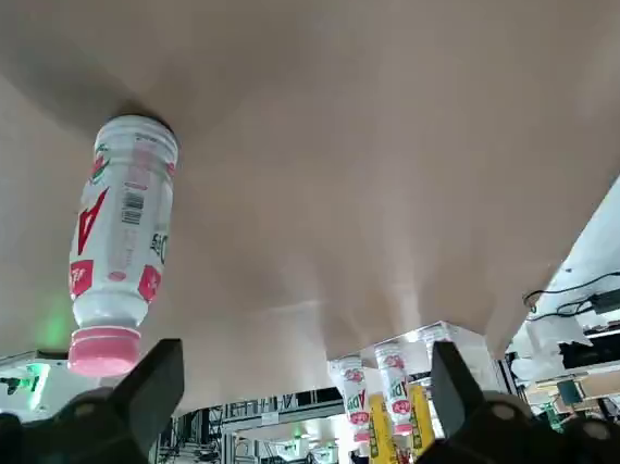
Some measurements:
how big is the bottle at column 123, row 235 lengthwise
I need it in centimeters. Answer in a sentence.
Measured along its longest side, the bottle at column 123, row 235 is about 20.4 centimeters.

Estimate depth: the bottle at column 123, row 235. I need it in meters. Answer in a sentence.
Seen from the camera, the bottle at column 123, row 235 lies at a depth of 0.293 meters.

